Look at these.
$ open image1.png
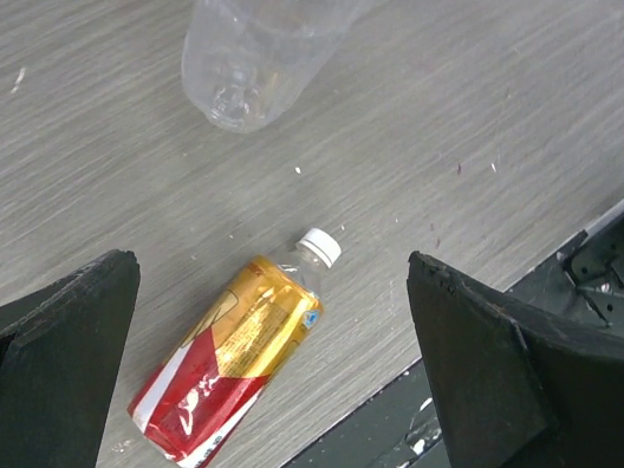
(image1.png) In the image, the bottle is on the left.
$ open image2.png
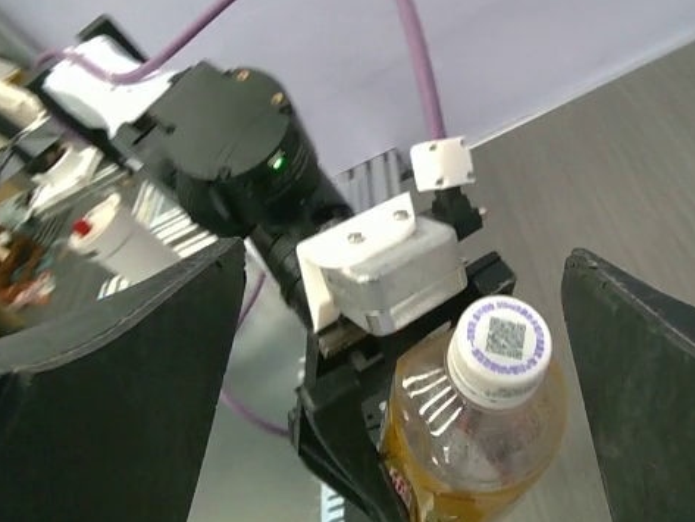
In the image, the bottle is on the right.
